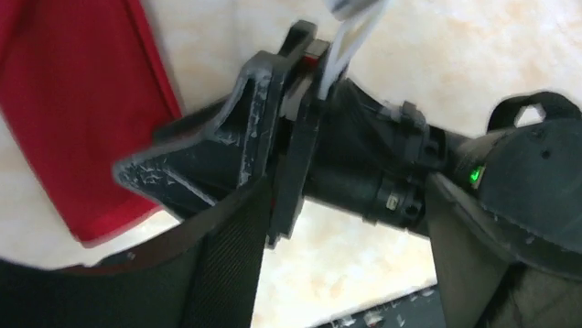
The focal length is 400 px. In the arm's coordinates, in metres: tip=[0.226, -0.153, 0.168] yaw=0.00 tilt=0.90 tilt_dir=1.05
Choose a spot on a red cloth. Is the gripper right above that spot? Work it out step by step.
Red cloth: at (49, 17)
Going straight down, the gripper lands at: (236, 137)
Gap right in the image ≈ -0.101 m
Gap up in the image ≈ 0.073 m
Image right, in the arm's axes = (cos(yaw), sin(yaw)) = (cos(0.00), sin(0.00)) = (1.000, 0.000)
Image up, in the arm's axes = (-sin(yaw), cos(yaw)) = (0.000, 1.000)
Move = gap right × image right + gap up × image up = -0.101 × (1.000, 0.000) + 0.073 × (0.000, 1.000) = (-0.101, 0.073) m
Goal = tip + move = (0.226, -0.153) + (-0.101, 0.073) = (0.125, -0.080) m
Distance to move = √((-0.101)² + 0.073²) = 0.125 m
Lined up (within 0.02 m)? 0.125 ≥ 0.02, so no
